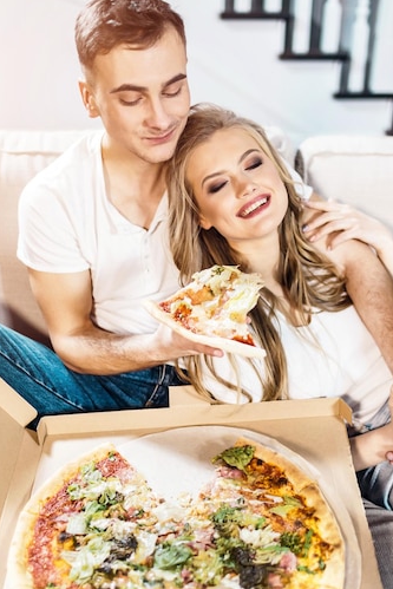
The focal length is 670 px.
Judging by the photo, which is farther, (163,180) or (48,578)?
(163,180)

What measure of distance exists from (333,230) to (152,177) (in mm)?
365

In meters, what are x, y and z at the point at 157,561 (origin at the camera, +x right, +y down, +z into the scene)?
(-0.06, 0.39, 0.98)

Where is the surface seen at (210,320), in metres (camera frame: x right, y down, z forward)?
(0.02, 0.05, 1.17)

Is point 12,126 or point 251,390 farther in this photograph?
point 12,126

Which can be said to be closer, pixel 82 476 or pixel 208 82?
pixel 82 476

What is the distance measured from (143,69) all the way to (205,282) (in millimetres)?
388

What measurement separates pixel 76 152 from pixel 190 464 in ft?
2.09

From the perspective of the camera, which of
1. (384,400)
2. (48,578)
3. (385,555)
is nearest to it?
(48,578)

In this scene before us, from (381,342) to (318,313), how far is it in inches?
5.4

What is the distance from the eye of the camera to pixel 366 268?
4.38 ft

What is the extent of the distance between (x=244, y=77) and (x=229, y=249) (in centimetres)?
50

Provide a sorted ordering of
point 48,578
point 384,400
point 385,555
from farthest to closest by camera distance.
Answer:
point 384,400 → point 385,555 → point 48,578

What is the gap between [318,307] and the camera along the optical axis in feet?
4.33

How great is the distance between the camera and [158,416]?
1176 millimetres

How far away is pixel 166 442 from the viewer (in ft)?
3.76

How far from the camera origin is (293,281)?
51.6 inches

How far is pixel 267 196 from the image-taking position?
3.93 ft

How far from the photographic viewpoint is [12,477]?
1.09 meters

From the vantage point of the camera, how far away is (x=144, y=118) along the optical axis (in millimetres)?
1125

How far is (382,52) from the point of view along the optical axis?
5.59 feet

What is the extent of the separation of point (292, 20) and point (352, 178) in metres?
0.41

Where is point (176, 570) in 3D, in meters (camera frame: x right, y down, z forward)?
(-0.03, 0.40, 0.96)
